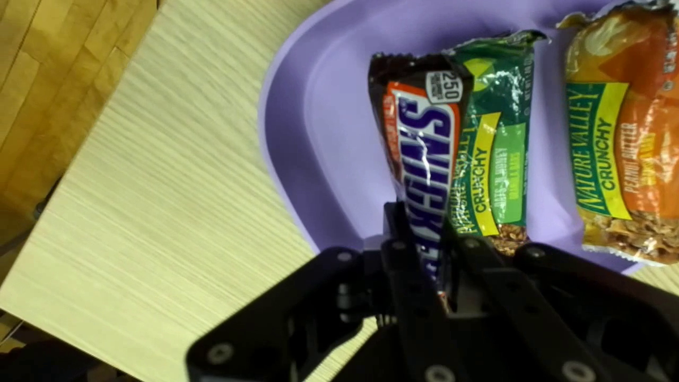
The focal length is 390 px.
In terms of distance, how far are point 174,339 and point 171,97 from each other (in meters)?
0.21

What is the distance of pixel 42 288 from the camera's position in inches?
11.70

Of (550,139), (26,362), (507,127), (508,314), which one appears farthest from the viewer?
(26,362)

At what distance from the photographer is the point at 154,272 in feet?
0.91

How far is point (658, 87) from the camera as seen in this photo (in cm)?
13.8

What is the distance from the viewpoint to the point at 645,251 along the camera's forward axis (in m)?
0.18

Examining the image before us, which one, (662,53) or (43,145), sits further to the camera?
(43,145)

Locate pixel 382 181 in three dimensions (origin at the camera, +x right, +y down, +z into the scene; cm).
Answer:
(2.2, -0.3, 21.7)

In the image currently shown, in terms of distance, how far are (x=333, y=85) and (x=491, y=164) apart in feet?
0.27

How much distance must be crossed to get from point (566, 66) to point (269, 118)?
0.422 feet

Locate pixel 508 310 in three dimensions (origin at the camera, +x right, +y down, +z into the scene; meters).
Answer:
(0.037, 0.028, 0.086)

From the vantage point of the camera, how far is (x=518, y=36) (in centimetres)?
15.7

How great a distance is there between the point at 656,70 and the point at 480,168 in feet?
0.23

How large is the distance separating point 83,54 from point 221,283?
3.178 ft

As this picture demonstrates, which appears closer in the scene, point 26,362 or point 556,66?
point 556,66

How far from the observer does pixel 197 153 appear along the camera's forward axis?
0.22m

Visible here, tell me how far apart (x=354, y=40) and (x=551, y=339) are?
0.476ft

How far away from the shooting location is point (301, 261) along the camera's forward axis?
0.26 meters

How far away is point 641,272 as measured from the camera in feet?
0.77

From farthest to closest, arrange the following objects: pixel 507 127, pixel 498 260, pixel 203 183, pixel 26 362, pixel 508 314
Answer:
pixel 26 362 → pixel 203 183 → pixel 507 127 → pixel 498 260 → pixel 508 314

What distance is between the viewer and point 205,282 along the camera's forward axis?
0.28 metres

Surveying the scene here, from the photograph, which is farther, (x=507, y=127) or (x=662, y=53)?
(x=507, y=127)

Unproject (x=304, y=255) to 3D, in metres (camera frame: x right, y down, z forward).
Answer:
(-0.026, 0.045, 0.255)
